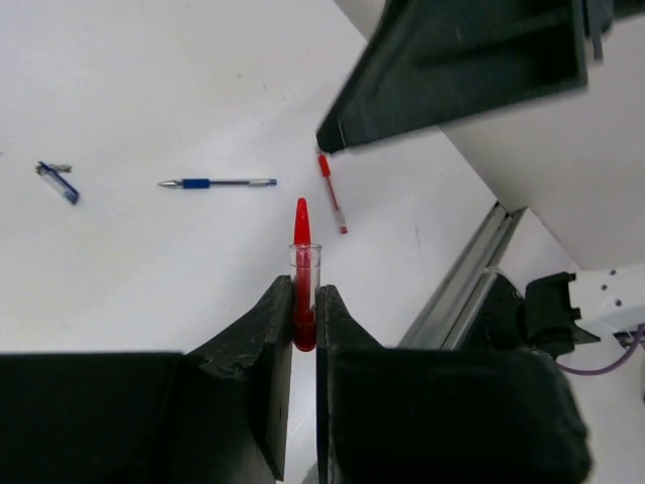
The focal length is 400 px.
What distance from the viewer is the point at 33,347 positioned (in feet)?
1.045

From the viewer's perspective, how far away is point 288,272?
457 millimetres

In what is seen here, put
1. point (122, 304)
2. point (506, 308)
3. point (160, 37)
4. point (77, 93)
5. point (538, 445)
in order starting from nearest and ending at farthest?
point (538, 445) < point (122, 304) < point (77, 93) < point (160, 37) < point (506, 308)

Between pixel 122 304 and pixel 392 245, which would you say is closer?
pixel 122 304

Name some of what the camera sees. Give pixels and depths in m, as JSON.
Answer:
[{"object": "white table", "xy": [151, 90], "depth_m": 0.456}]

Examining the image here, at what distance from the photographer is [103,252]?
1.212ft

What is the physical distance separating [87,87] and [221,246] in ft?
0.731

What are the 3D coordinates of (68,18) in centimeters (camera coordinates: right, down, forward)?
(-28.4, -25.3, 43.8)

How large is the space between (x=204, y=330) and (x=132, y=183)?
16.9 cm

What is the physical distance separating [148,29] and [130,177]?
0.212 meters

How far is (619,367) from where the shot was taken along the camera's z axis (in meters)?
0.703

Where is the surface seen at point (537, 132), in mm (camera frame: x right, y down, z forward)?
(364, -191, 665)

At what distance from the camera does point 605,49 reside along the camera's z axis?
0.550 meters

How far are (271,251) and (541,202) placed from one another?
21.50 inches

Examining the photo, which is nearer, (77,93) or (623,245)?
(77,93)

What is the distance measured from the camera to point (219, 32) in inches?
21.23

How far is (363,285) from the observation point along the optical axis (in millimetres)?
501

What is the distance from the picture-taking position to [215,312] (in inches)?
15.74
